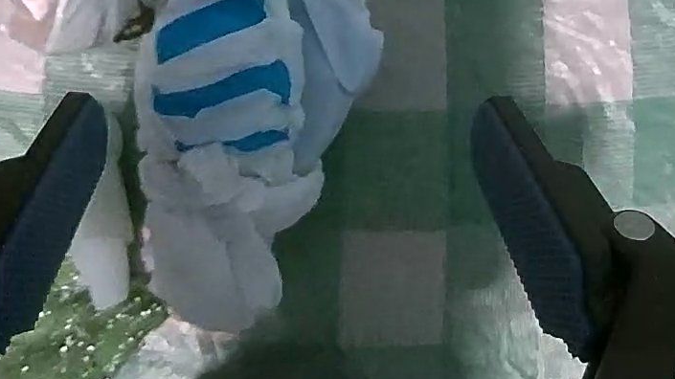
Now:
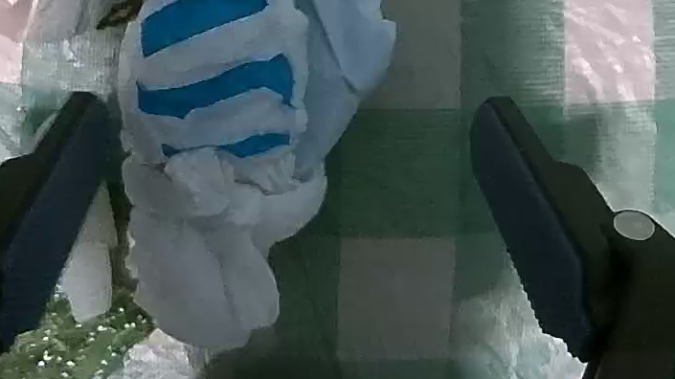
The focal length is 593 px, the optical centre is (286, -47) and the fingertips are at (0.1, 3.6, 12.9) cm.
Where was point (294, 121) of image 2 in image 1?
[292, 119]
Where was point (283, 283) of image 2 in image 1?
[287, 270]
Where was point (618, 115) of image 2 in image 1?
[598, 114]
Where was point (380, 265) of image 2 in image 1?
[378, 254]
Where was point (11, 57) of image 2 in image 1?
[34, 69]
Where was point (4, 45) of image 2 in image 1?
[28, 58]
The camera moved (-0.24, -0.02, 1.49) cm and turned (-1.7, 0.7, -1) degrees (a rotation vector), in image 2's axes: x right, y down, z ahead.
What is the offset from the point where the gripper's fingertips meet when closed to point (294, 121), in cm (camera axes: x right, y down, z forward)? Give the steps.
Match in image 1: (292, 119)
Lens distortion: small
With the camera's turn undone = (292, 119) rotated by (1.7, -0.7, 1) degrees = (282, 100)
Shift in y = 100 - 121 = -21 px
Pixels from centre = 100 - (-47) = 147 px
Depth = (focal length * move down - pixels from centre * move ahead) / shift = (593 * (-0.02) - 147 * 1.49) / (-21) = (-11.86 - 219.03) / (-21) = -230.89 / (-21) = 11.0 cm
Right of the camera = (x - centre x) * depth / focal length = (294 - 286) * 11.0 / 593 = 0.1 cm
Down from the camera = (y - centre y) * depth / focal length = (121 - (-47)) * 11.0 / 593 = 3.1 cm
From the fingertips = (right, down, depth) - fingertips = (0.1, 3.1, 11.0) - (0.1, 3.6, 12.9) = (0.0, -0.5, -1.9) cm
Between the fingers? yes
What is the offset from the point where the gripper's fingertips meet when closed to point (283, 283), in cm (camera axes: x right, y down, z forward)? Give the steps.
Match in image 1: (287, 270)
Lens distortion: too large to triangulate
Depth: about 13.5 cm
Right of the camera: about -0.1 cm
Down from the camera: about 8.5 cm
From the fingertips = (right, down, depth) - fingertips = (-0.1, 8.5, 13.5) - (0.1, 3.6, 12.9) = (-0.2, 4.9, 0.6) cm
Between the fingers? no
